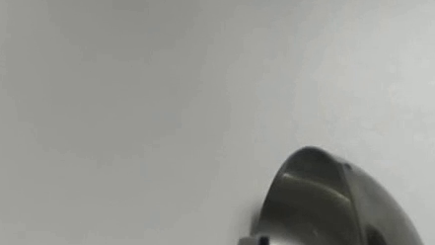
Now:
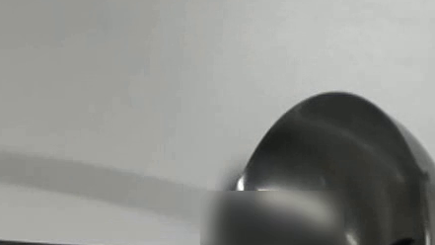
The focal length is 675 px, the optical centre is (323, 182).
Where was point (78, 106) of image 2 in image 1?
[152, 214]
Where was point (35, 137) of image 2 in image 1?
out of view
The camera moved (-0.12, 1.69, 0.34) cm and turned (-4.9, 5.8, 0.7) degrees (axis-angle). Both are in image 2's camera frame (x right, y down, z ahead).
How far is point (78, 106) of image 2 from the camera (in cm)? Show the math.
Same point in image 1: (152, 214)
Lens distortion: small
With the camera's turn undone = (152, 214) rotated by (4.9, -5.8, -0.7) degrees = (77, 159)
Shift in y = 159 - 106 = 53 px
Pixels from centre = 159 - 182 = -23 px
Depth = (focal length * move down - pixels from centre * move ahead) / shift = (675 * 1.69 - (-23) * 0.34) / 53 = (1140.75 - (-7.82)) / 53 = 1148.57 / 53 = 21.7 cm
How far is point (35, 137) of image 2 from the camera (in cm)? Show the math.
Same point in image 1: out of view, so can't triangulate
Estimated depth: about 21.0 cm
